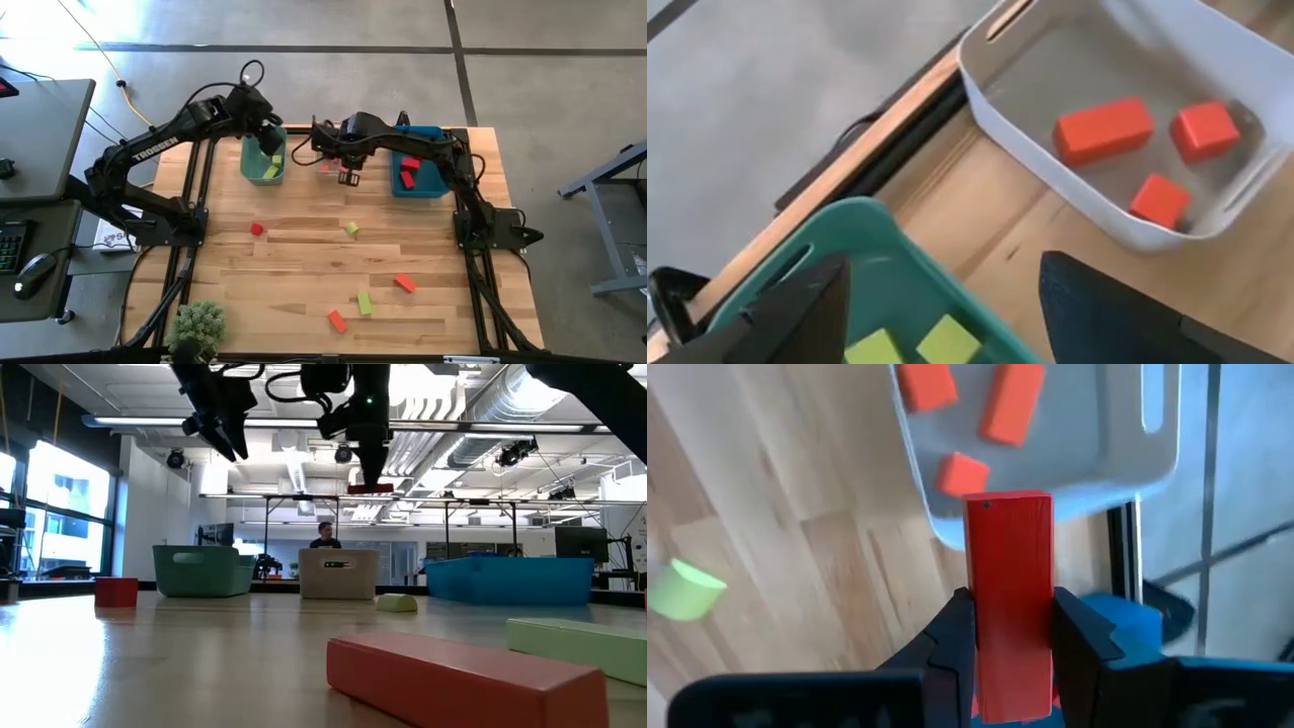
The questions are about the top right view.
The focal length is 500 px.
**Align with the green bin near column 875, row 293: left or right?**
left

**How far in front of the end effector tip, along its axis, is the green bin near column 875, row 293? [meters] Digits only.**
0.212

